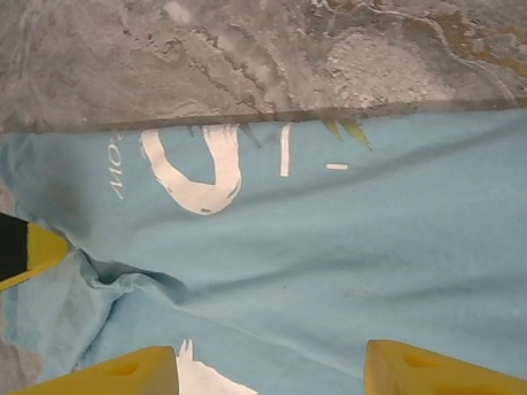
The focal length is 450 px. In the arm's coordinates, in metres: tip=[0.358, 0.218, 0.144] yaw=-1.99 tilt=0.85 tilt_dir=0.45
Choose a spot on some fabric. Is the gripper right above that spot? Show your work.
Fabric: pixel (262, 248)
Where the gripper would land: (468, 288)
Error right in the picture: about -0.115 m
Error up in the picture: about 0.015 m
Picture right, in the arm's axes = (cos(yaw), sin(yaw)) = (cos(-1.99), sin(-1.99)) = (-0.407, -0.913)
Picture up, in the arm's axes = (-sin(yaw), cos(yaw)) = (0.913, -0.407)
Move = error right * picture right + error up * picture up = -0.115 * (-0.407, -0.913) + 0.015 * (0.913, -0.407) = (0.060, 0.099) m
New position = tip + move = (0.358, 0.218) + (0.060, 0.099) = (0.418, 0.317) m
Length of the move = sqrt(0.060^2 + 0.099^2) = 0.116 m
Lined up (within 0.02 m)? 0.116 >= 0.02, so no
